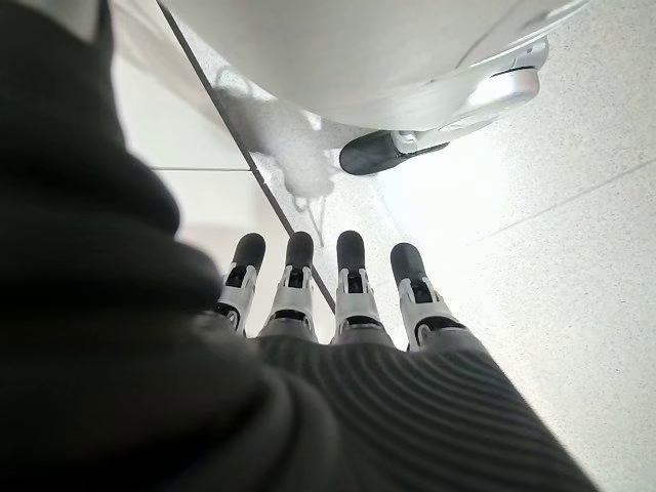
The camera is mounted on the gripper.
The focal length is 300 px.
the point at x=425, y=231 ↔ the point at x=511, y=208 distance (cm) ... 12.7
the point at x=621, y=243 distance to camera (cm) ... 44.5
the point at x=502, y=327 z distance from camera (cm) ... 50.6
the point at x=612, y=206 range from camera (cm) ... 43.9
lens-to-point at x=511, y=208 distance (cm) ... 46.7
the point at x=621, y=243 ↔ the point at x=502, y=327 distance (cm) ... 20.8
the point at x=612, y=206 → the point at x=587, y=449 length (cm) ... 42.3
